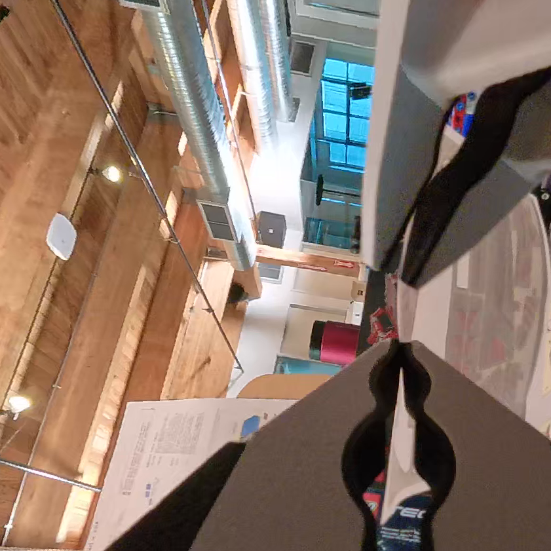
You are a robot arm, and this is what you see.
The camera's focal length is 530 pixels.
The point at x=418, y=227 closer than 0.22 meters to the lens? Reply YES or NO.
YES.
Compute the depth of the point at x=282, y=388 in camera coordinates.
Roughly 0.65 meters.
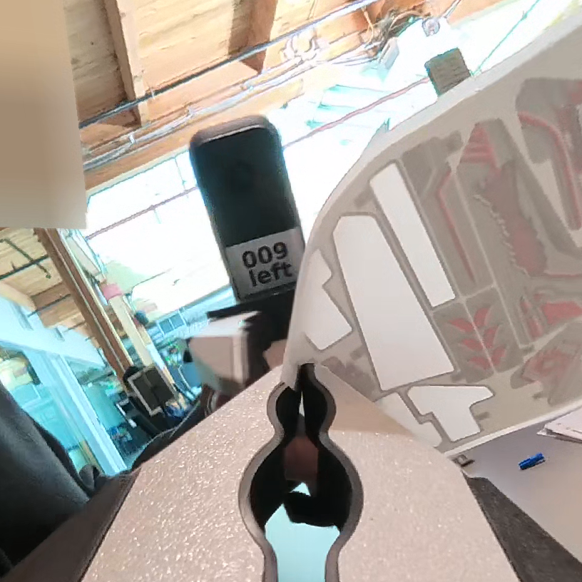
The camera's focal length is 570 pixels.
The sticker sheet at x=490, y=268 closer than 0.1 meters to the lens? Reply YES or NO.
NO.
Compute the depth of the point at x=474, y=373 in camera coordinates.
Roughly 0.14 meters.
